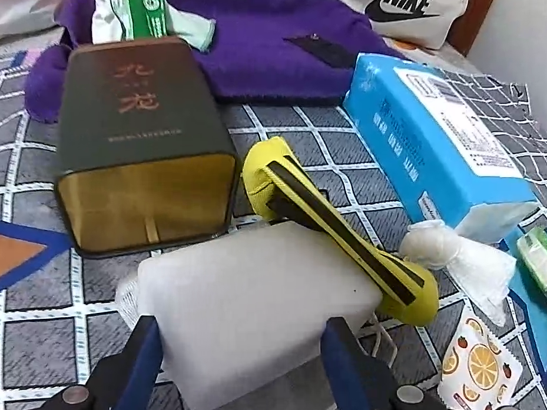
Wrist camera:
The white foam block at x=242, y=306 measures 52 millimeters across.
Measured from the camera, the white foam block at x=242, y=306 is 115 millimeters away.
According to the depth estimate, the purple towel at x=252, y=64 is 248 millimeters from the camera.
